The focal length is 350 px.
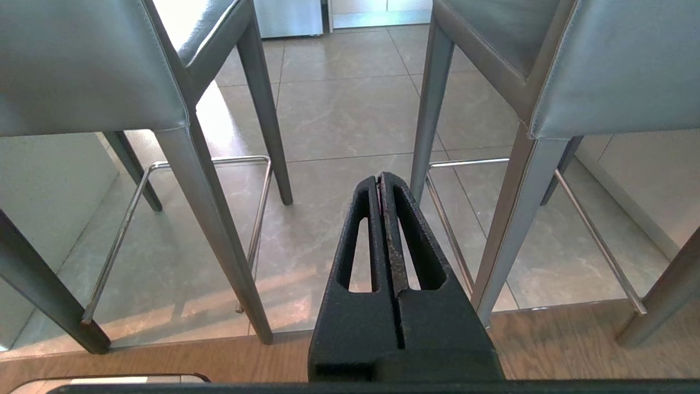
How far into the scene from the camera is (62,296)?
2.049 feet

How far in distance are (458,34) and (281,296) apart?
0.640 metres

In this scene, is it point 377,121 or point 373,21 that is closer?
point 377,121

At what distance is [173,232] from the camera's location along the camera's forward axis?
95.9 centimetres

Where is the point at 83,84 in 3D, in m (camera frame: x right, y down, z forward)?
(-0.261, -0.112, 0.339)

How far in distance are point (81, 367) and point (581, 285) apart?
109.0 cm

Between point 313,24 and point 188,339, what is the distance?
1.707 meters

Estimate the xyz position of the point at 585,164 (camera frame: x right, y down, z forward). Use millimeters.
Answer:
(703, -107, 1058)

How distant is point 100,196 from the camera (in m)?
1.060

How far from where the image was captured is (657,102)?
0.342 metres

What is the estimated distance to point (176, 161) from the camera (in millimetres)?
418

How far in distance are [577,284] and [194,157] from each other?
0.852 m

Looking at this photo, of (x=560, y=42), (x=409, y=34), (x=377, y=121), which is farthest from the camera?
(x=409, y=34)

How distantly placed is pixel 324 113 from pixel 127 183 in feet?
2.368

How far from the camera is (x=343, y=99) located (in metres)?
1.457

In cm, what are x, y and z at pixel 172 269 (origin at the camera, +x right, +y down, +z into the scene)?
(-44.8, 17.3, 87.3)

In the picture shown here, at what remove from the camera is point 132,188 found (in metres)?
1.091

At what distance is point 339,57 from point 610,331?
1534 millimetres

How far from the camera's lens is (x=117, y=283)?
84.6 cm

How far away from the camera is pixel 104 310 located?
0.795 m

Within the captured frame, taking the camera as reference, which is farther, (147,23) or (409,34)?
(409,34)

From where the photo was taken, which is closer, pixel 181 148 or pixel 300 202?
pixel 181 148

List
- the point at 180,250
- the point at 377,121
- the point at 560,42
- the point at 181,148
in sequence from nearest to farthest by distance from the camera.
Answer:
the point at 560,42 < the point at 181,148 < the point at 180,250 < the point at 377,121
